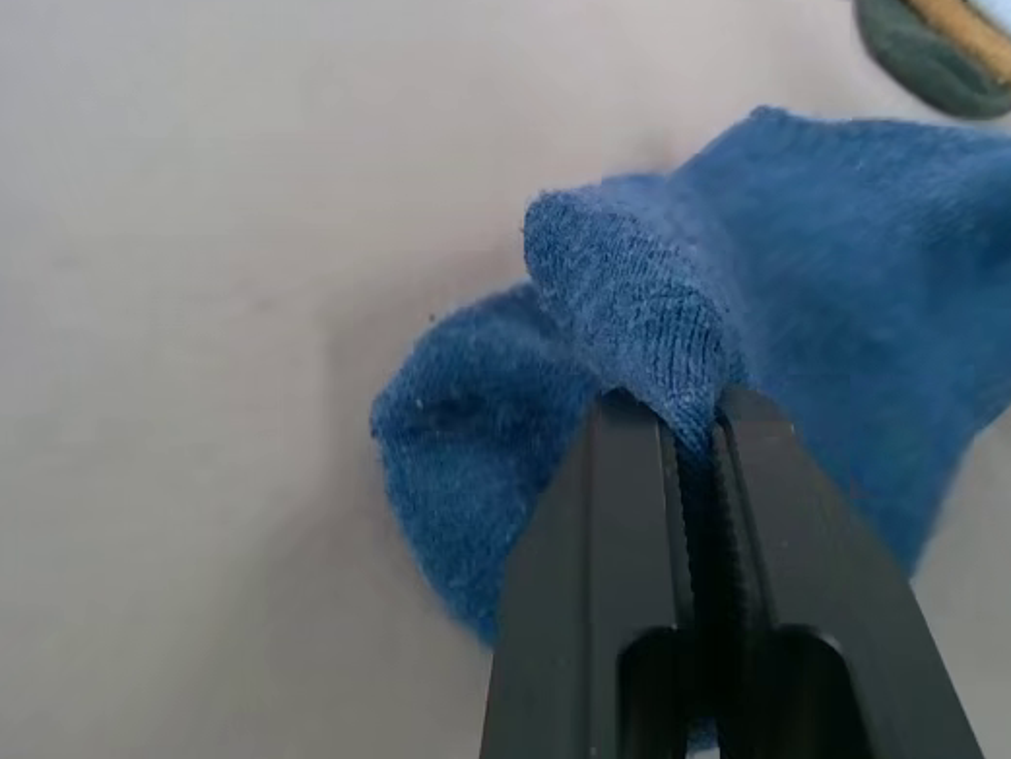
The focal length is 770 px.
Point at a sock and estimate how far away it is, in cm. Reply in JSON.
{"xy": [922, 61], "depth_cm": 31.0}
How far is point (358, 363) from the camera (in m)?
0.136
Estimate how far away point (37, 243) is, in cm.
12.6
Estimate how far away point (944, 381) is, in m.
0.159
